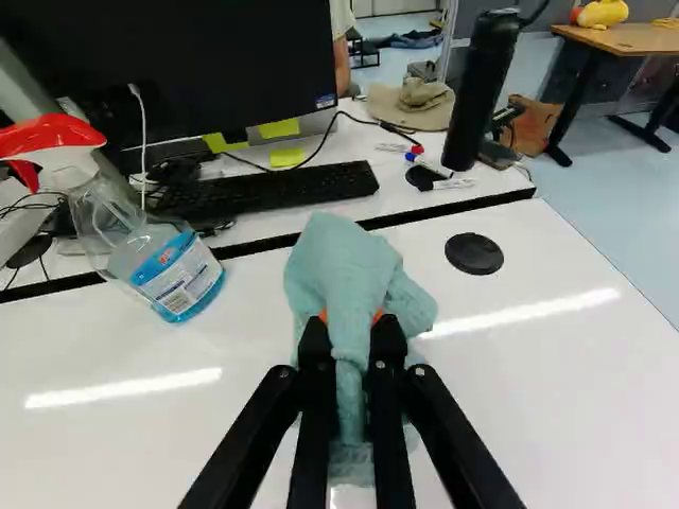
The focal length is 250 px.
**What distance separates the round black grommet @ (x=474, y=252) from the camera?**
around 413 millimetres

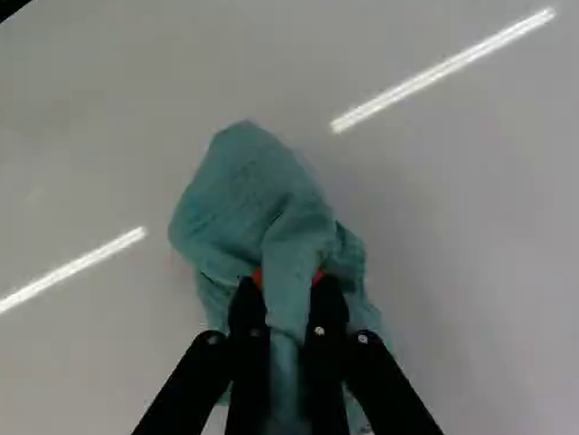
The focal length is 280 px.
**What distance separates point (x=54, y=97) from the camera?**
around 267 millimetres

